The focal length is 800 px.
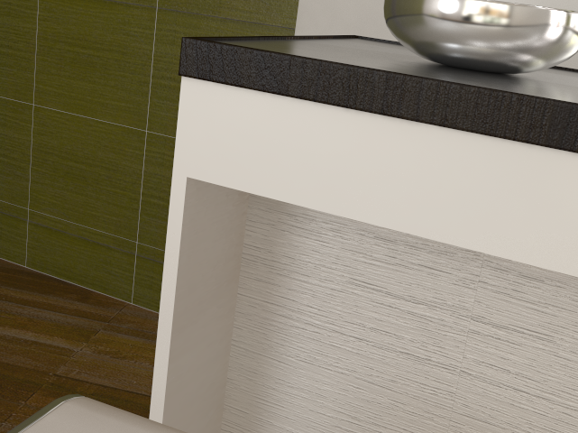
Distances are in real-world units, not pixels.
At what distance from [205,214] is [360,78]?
0.35 m

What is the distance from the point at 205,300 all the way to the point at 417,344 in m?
0.34

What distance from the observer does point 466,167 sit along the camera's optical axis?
3.17 feet

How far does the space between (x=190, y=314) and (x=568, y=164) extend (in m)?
0.62

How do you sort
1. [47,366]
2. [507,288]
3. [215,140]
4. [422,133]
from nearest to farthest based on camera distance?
[422,133] → [215,140] → [507,288] → [47,366]

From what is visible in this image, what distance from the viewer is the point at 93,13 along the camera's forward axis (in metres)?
2.79

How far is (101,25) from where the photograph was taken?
9.12 feet

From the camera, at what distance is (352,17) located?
238cm

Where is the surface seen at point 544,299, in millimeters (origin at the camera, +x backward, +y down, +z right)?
(-1164, 118, 367)

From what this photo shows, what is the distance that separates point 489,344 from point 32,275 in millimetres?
2299

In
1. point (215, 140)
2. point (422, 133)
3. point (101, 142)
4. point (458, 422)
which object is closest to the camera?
point (422, 133)

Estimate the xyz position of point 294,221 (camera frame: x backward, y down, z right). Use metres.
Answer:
(-1.31, 0.01, 0.01)

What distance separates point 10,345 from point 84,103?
2.96 feet

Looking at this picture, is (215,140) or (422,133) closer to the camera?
(422,133)

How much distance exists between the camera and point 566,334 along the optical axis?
1.16 m

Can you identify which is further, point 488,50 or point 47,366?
point 47,366

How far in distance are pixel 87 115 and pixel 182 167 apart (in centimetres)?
186

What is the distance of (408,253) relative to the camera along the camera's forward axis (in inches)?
48.8

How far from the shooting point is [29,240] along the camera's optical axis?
3134 millimetres

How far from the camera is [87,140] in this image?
2.91m

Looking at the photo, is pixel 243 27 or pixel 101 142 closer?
pixel 243 27

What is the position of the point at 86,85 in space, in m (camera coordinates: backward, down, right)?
(-2.86, -0.47, -0.73)

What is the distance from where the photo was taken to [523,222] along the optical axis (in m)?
0.95
